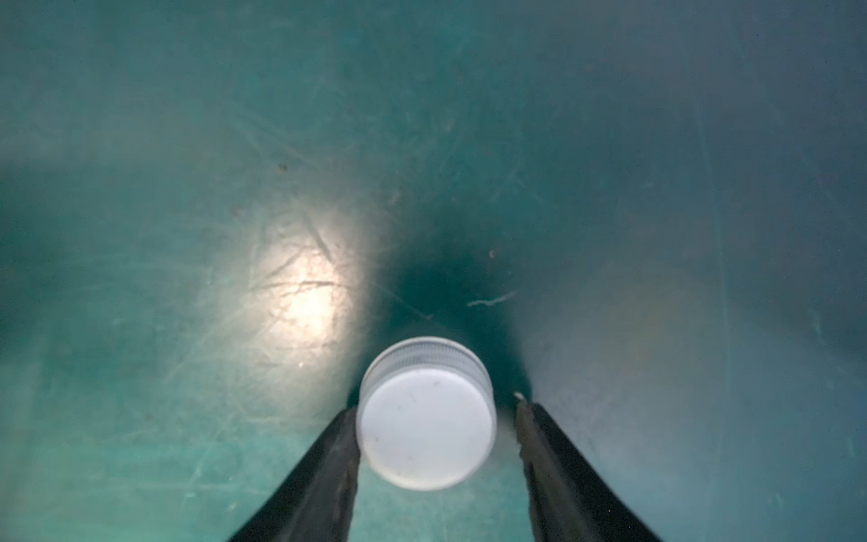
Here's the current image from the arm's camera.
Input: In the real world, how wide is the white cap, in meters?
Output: 0.037m
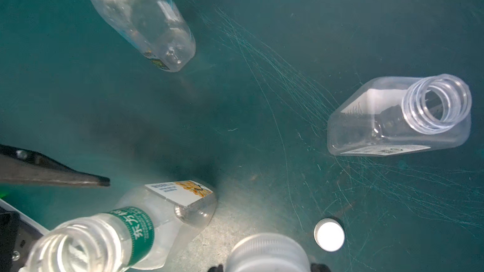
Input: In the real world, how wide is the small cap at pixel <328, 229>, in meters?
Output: 0.042m
